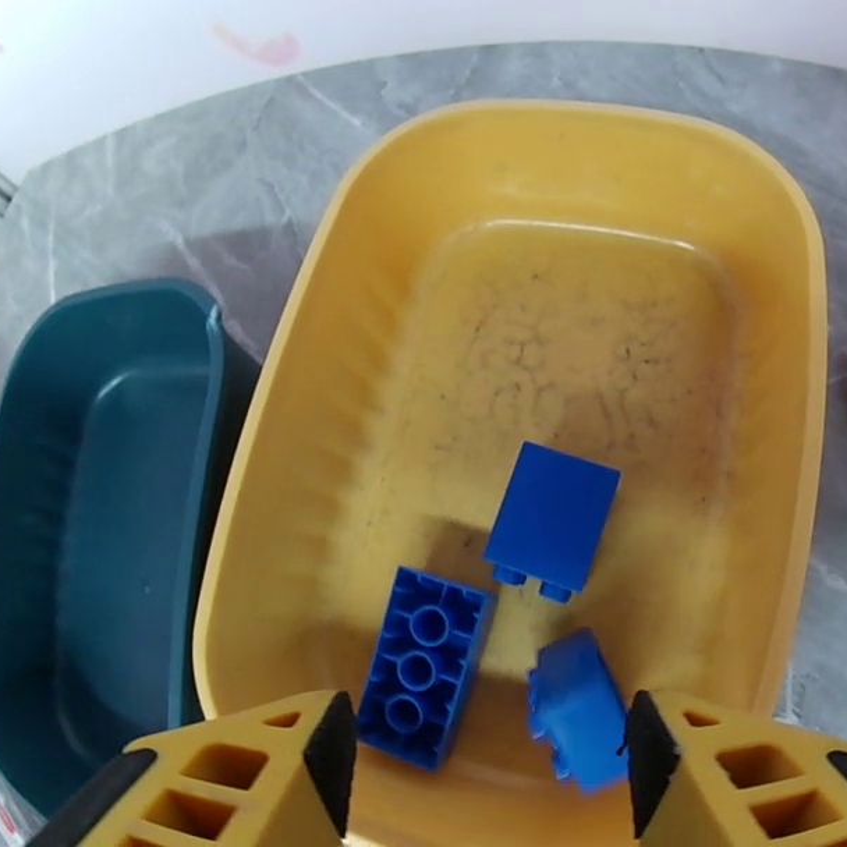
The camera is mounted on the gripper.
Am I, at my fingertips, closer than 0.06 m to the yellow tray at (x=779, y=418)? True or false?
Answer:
False
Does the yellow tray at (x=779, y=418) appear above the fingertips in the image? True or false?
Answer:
True
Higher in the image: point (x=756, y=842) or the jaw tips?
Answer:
The jaw tips
